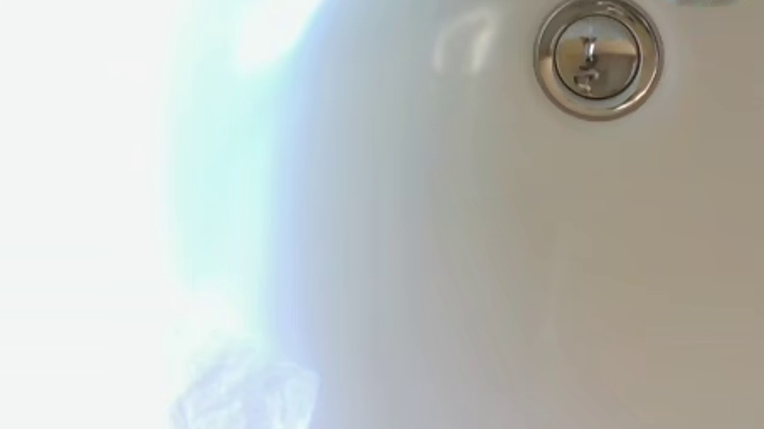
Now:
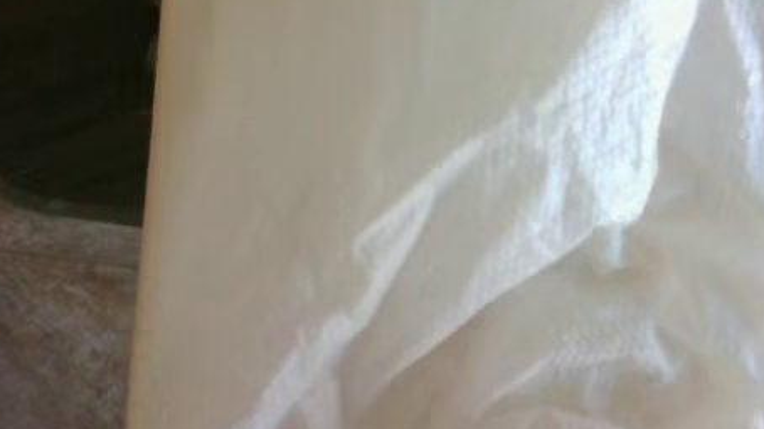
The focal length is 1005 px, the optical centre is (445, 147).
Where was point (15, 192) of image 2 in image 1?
out of view
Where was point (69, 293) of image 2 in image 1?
out of view
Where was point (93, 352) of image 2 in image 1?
out of view
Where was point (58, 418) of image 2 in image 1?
out of view
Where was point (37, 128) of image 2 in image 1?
out of view
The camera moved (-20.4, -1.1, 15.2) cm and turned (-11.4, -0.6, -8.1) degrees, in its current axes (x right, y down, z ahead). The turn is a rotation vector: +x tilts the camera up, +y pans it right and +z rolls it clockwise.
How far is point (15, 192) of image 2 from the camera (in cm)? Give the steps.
Same point in image 1: out of view, so can't triangulate
Depth by eye ≈ 60.1 cm
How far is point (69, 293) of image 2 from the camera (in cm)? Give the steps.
Same point in image 1: out of view, so can't triangulate
Depth by eye ≈ 101.3 cm
